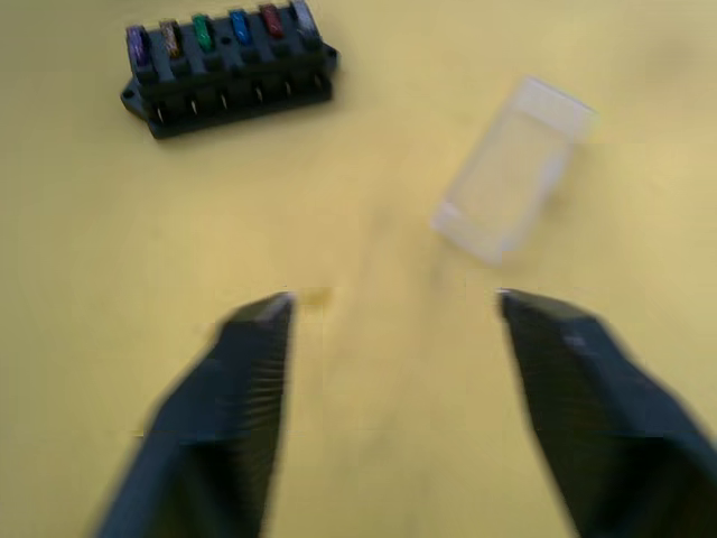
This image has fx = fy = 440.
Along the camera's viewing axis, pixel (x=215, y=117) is 22.0 centimeters out.
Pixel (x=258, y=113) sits 22.6 centimeters from the camera.
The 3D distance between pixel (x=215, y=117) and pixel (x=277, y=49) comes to 4.5 centimeters.
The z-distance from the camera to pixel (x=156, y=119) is 21.4 centimeters.
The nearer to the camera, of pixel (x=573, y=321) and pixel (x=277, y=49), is pixel (x=573, y=321).
